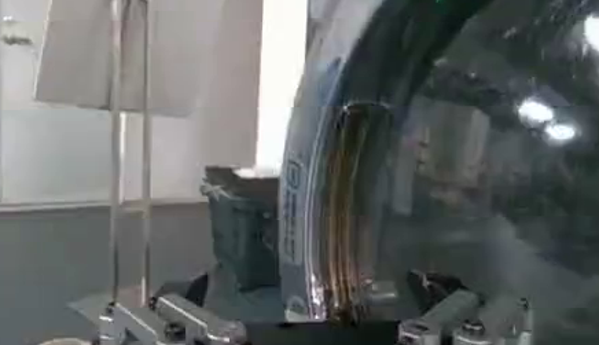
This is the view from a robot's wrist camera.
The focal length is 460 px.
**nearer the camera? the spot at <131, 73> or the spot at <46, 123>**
the spot at <131, 73>

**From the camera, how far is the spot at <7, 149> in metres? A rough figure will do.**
2.8 m

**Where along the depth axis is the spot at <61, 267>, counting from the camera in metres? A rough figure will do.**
1.8 m

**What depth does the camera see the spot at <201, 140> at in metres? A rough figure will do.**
3.4 m

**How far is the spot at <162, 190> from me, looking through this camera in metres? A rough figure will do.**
3.3 m

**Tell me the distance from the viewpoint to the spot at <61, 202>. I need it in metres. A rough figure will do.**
2.9 m

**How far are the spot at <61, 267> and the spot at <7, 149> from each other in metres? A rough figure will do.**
1.4 m

